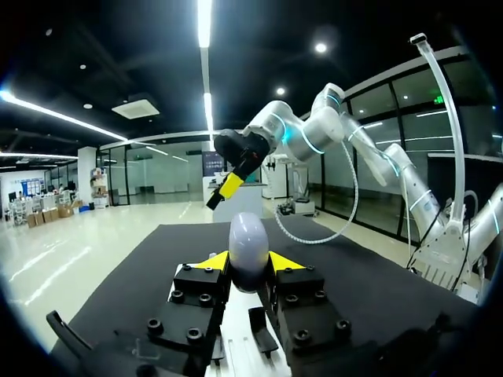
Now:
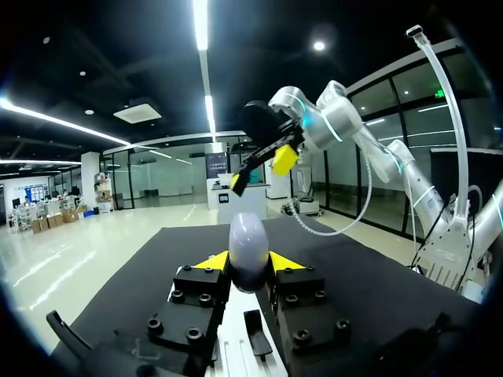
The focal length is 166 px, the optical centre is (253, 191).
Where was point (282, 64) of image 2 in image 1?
[283, 64]
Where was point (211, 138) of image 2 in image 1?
[208, 136]
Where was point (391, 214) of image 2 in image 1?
[386, 216]
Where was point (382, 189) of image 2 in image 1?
[377, 192]
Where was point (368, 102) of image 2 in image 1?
[367, 105]
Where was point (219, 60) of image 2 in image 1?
[220, 58]
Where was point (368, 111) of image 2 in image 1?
[366, 115]
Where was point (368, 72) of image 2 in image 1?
[369, 76]
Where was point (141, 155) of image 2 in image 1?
[138, 152]
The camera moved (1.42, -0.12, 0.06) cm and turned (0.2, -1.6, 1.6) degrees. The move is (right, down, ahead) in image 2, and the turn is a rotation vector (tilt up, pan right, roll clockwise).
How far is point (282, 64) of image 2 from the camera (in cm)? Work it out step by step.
Same point in image 1: (283, 64)
Lens distortion: too large to triangulate
Depth by eye ≈ 204.7 cm
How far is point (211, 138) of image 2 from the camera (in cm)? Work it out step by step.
Same point in image 1: (208, 136)
Lens distortion: small
Without the rotation = (208, 136) rotated by (-0.2, 1.6, -1.6) degrees = (211, 138)
Disparity in x = 211 − 211 = 0 px, too small to triangulate
Depth by eye ≈ 484.9 cm
